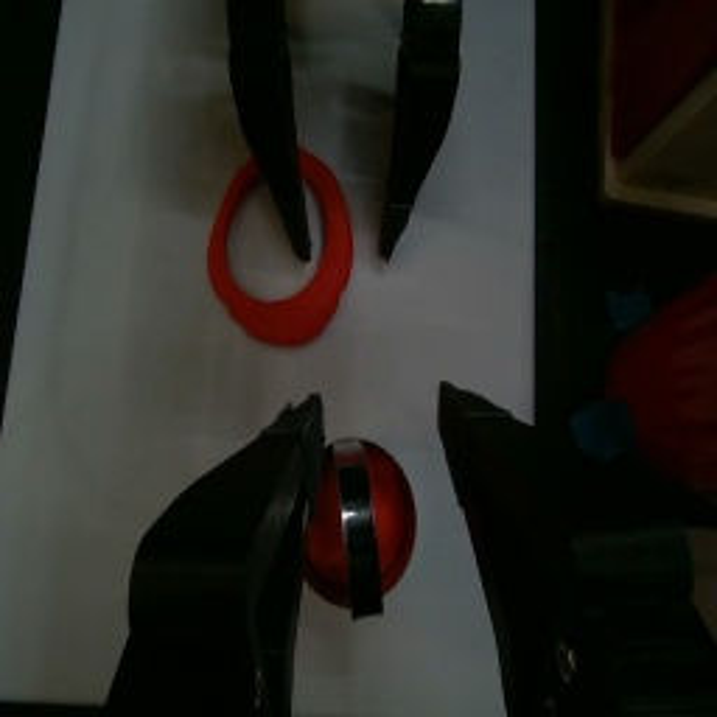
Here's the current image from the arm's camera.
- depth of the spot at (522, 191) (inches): 9.3
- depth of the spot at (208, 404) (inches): 8.3
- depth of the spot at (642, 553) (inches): 2.8
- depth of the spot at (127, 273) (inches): 8.5
